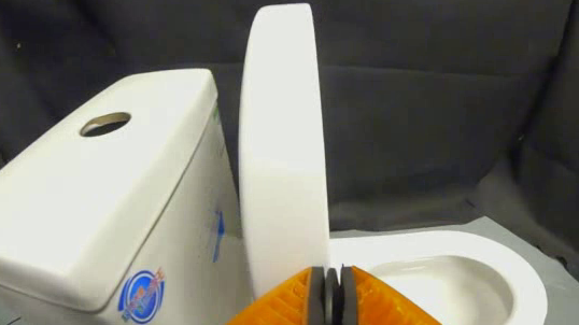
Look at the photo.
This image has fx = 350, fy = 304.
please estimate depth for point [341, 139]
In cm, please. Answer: approx. 101.5 centimeters
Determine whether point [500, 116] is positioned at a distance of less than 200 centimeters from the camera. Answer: yes
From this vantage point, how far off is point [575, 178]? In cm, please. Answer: approx. 93.7 centimeters
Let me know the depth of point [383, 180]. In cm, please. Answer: approx. 114.6 centimeters
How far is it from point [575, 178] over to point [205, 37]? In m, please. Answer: approx. 1.281 meters
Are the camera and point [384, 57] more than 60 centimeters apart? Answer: yes
